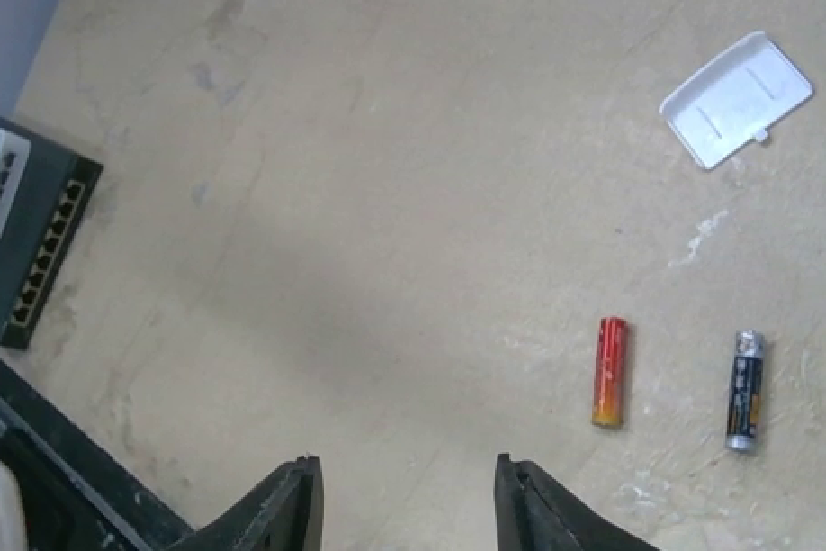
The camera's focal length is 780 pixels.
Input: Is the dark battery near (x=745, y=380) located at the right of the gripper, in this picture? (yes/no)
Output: yes
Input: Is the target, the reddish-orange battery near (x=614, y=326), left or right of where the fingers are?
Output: right
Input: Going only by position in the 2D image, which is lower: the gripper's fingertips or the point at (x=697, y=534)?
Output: the point at (x=697, y=534)
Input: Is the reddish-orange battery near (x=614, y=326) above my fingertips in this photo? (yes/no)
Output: yes
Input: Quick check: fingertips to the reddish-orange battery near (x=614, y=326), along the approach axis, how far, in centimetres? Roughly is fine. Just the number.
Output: 13
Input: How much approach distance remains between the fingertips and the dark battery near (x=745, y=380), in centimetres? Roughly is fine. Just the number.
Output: 9
